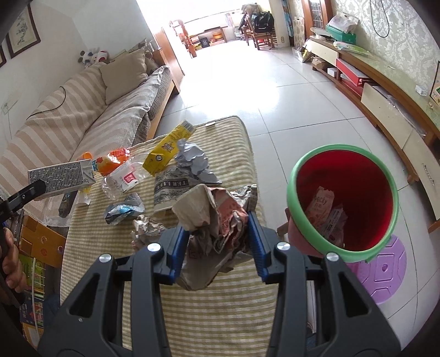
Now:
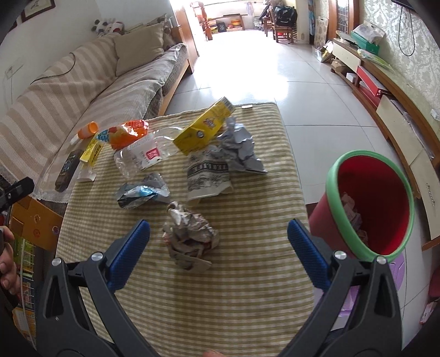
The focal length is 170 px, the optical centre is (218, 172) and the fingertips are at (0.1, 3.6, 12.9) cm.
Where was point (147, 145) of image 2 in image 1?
[124, 170]
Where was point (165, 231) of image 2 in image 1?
[133, 238]
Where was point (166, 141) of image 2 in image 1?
[140, 165]
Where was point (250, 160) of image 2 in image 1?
[202, 174]
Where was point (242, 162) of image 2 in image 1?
[197, 177]
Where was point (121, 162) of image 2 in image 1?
[107, 187]
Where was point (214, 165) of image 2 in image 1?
[174, 182]
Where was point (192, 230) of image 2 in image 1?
[149, 235]
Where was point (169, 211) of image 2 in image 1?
[133, 221]
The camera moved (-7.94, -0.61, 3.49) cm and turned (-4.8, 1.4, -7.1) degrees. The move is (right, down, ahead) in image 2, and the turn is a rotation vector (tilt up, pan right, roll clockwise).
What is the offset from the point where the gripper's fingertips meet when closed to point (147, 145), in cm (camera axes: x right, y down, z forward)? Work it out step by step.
In image 1: (124, 170)
Lens distortion: too large to triangulate
Depth ≈ 28.1 cm
Right of the camera ≈ -12.8 cm
Down from the camera ≈ -4.8 cm
From the fingertips = (right, down, depth) - fingertips = (-12.8, -4.8, 28.1) - (0.1, 3.6, 12.9) = (-12.9, -8.4, 15.2) cm
If I closed now, would that point be between the fingertips? no
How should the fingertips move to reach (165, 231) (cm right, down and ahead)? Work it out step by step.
In image 1: (133, 238)
Lens distortion: too large to triangulate
Depth ≈ 18.0 cm
Right of the camera ≈ -6.2 cm
Down from the camera ≈ 6.8 cm
From the fingertips = (right, down, depth) - fingertips = (-6.2, 6.8, 18.0) - (0.1, 3.6, 12.9) = (-6.3, 3.2, 5.1) cm
If I closed now, would that point be between the fingertips? no
